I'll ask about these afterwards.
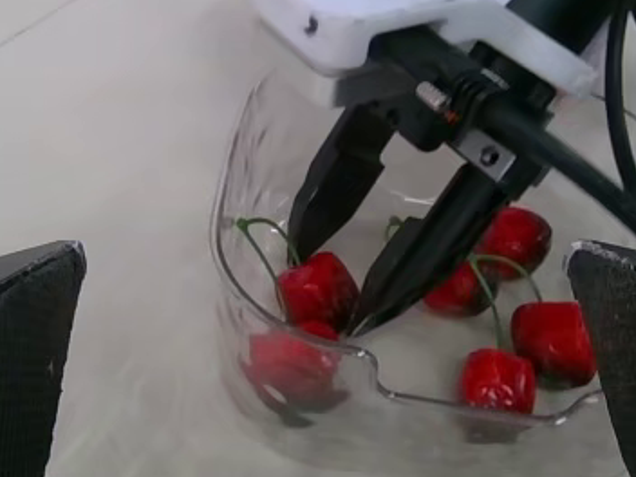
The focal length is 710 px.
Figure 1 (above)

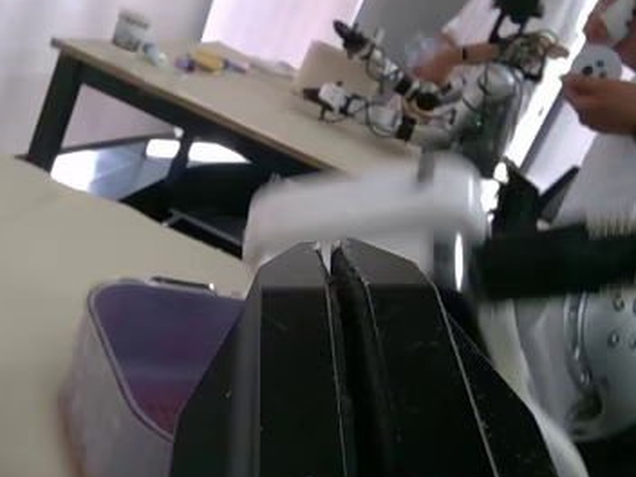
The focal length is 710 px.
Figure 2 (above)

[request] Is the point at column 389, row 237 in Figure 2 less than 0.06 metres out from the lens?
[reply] no
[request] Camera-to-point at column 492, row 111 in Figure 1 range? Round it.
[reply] 0.19 metres
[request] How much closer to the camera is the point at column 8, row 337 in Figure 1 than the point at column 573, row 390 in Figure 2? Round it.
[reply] 0.18 metres
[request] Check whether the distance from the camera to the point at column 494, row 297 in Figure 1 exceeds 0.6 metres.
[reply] no
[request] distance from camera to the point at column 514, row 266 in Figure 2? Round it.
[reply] 0.14 metres
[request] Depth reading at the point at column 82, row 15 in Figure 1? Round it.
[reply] 0.42 metres
